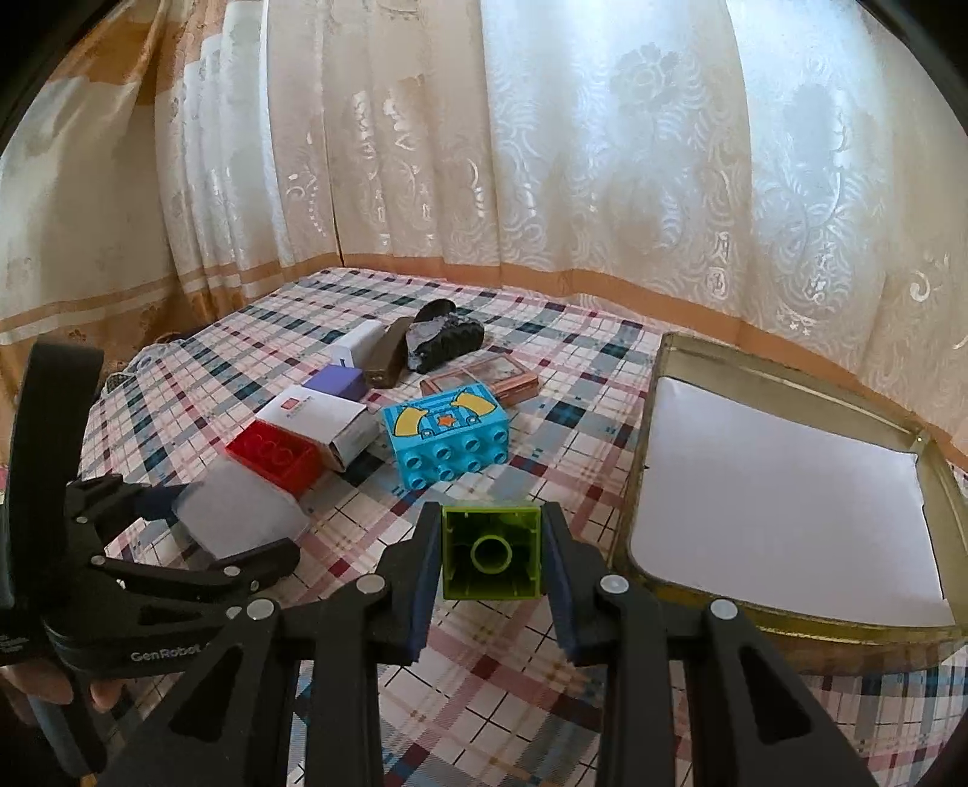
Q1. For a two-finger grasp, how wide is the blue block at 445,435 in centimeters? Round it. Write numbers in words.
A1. six centimetres

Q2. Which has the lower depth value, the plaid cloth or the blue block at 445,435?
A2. the plaid cloth

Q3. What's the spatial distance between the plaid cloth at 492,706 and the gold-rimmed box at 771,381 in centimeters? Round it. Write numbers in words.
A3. twenty-seven centimetres

